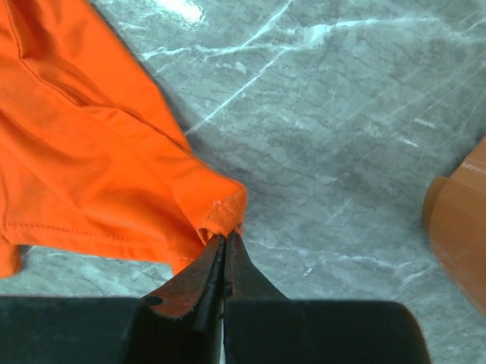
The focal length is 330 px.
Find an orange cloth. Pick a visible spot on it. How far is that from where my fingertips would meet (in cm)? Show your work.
Where the fingertips would meet: pixel (227, 240), depth: about 14.9 cm
Orange cloth: pixel (80, 162), depth: about 24.4 cm
Forward = object depth - fingertip depth = 24.4 - 14.9 = 9.5 cm
Right of the fingertips: about -11.3 cm
Down from the fingertips: about -4.5 cm
Distance = sqrt(forward^2 + right^2 + down^2) = sqrt(9.5^2 + (-11.3)^2 + (-4.5)^2) = 15.4 cm
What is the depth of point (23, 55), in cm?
21.8
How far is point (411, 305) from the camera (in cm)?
29.8
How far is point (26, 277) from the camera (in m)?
0.294
